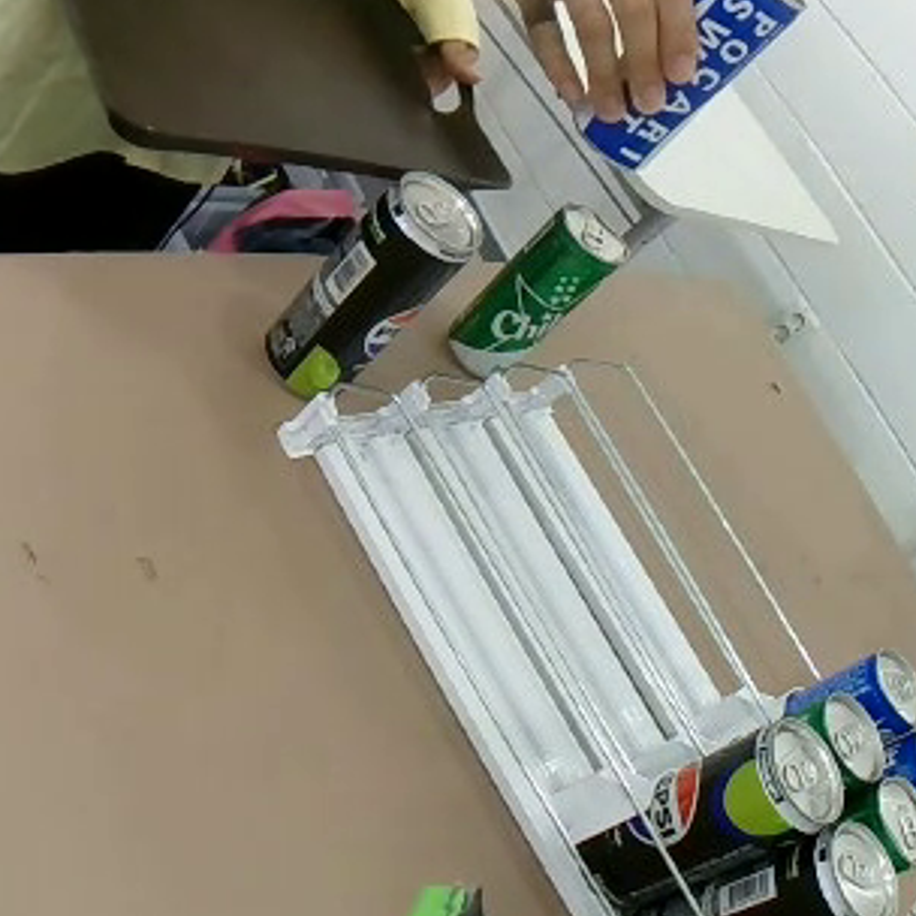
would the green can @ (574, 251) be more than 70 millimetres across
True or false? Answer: false
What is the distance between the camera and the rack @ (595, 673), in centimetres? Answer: roughly 65.1 centimetres
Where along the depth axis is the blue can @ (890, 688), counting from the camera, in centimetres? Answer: roughly 61.4 centimetres
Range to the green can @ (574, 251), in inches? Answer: roughly 25.4 inches
